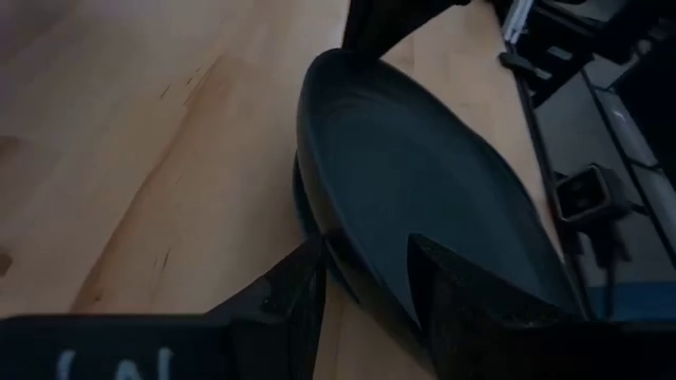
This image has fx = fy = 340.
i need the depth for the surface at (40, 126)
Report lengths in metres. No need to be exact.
0.21 m
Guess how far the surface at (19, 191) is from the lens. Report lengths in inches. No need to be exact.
7 in
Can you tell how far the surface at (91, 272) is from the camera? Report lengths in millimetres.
178 mm
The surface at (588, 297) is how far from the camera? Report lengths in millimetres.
283 mm
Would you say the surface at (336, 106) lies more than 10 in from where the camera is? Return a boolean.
false
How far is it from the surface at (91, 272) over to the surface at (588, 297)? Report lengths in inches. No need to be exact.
14 in
